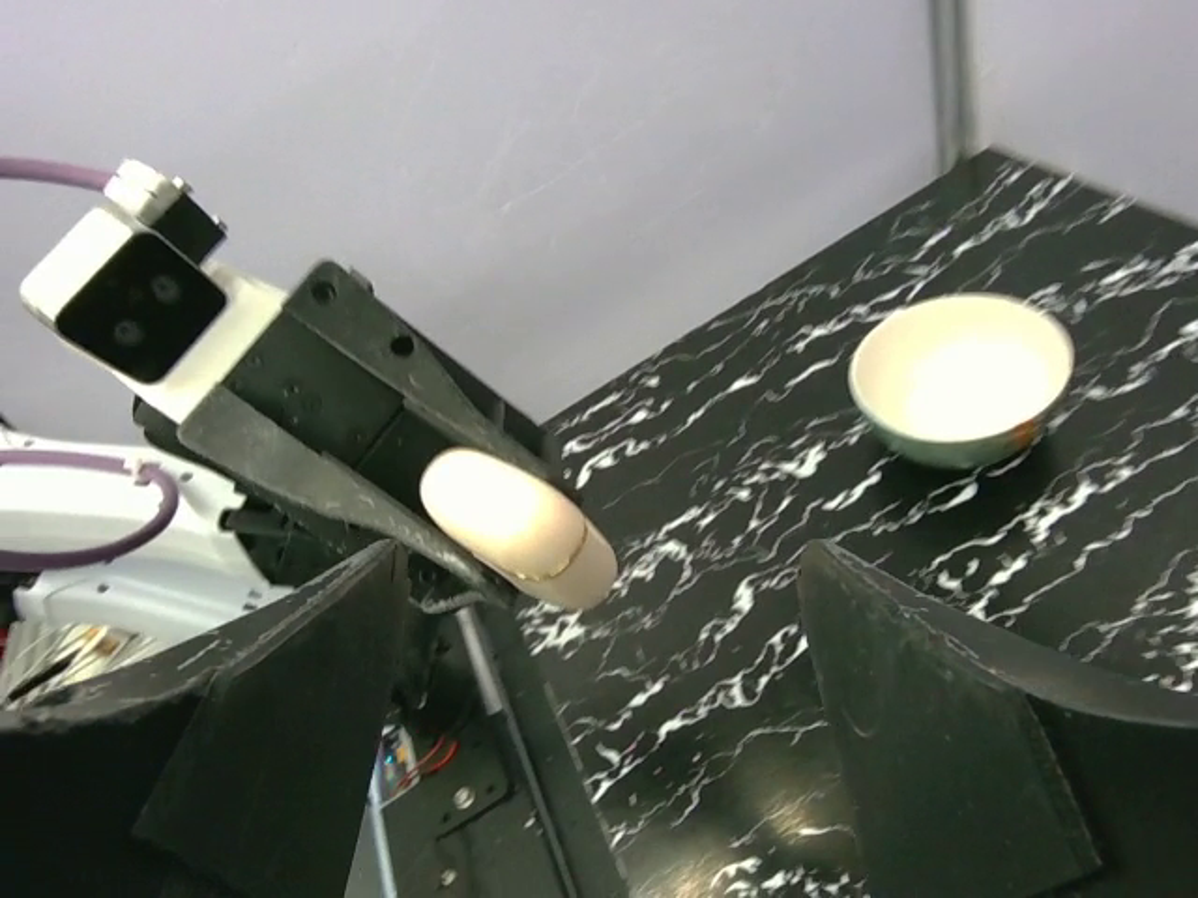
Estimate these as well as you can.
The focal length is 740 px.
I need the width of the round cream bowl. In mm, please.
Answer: 154
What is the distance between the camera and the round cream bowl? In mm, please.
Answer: 604
